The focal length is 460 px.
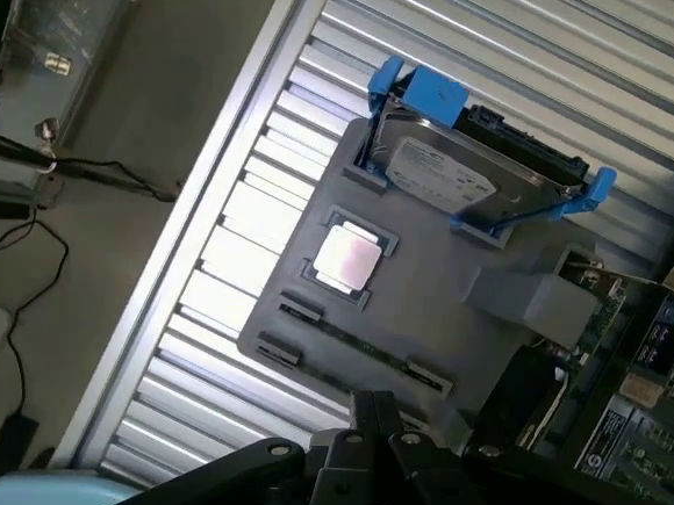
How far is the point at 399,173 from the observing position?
0.31 m

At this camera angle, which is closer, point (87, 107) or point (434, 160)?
point (434, 160)

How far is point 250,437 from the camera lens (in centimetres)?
36.5

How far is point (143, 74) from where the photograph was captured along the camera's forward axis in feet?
4.09

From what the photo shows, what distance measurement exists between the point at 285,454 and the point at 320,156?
29.6cm

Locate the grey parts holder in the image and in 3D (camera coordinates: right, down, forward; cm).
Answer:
(432, 312), at (7.4, 4.7, 35.4)

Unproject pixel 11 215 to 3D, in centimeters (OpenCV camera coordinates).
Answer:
(-91.6, -10.4, 127.5)

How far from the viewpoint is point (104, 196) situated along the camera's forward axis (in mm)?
1266

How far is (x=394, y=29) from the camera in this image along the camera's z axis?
37.3cm

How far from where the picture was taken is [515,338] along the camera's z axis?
35.2 centimetres

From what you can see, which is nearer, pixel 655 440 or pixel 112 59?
pixel 655 440

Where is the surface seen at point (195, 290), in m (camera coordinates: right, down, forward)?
(-0.113, 0.031, 0.367)

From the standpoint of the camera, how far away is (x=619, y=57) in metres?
0.37

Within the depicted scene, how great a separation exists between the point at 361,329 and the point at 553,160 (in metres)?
0.20

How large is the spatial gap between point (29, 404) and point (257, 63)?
133.5 cm

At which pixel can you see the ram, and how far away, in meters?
[360, 341], 0.354 meters

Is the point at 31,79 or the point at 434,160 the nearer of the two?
the point at 434,160

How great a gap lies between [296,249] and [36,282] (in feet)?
4.02

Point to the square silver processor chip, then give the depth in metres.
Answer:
(348, 260), 0.342 metres

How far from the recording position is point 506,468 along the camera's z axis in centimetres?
9.3
